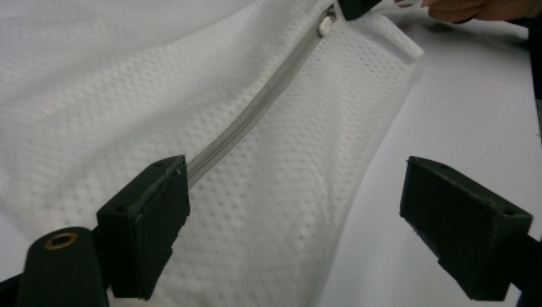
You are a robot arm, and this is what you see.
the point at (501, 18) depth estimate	26.5 centimetres
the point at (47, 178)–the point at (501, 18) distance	39.0 centimetres
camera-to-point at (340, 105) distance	21.0 centimetres
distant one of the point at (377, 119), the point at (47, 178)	the point at (377, 119)
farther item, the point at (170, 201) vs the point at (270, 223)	the point at (270, 223)
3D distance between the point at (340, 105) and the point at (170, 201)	16.2 centimetres
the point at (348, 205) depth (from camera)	15.9 centimetres
